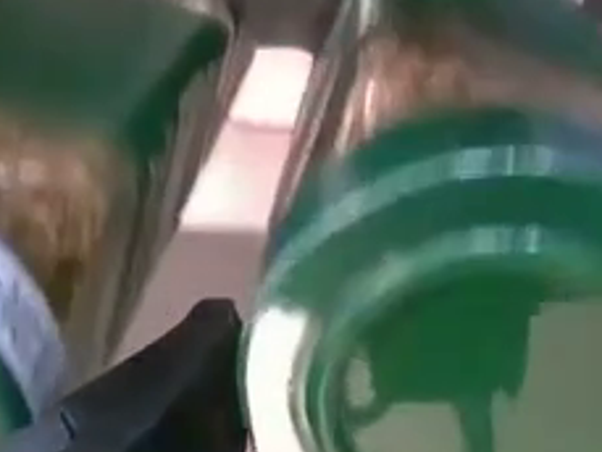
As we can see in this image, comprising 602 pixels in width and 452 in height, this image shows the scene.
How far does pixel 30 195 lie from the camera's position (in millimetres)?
84

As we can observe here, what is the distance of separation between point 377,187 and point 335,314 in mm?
11

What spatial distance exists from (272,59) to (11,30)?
0.222 ft

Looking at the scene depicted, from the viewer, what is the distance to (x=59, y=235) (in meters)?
0.085

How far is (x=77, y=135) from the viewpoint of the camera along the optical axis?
0.090m

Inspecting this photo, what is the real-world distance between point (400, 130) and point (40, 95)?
0.043 meters

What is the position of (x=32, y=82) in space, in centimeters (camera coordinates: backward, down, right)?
(-9.8, -1.6, -3.0)

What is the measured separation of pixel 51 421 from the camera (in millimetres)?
74

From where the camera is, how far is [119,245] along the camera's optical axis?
0.096 meters

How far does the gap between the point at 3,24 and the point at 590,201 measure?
0.080 metres

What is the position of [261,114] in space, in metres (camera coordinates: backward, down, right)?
(-0.177, -0.023, -0.008)

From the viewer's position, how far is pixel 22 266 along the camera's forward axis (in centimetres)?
8.0

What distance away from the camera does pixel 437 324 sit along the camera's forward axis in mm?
69

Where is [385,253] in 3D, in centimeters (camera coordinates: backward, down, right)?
(-6.8, 0.2, 0.7)

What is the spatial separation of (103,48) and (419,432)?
6.9cm

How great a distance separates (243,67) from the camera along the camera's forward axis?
16.7cm

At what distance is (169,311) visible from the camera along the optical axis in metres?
0.205

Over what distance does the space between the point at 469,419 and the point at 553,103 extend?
0.029 meters
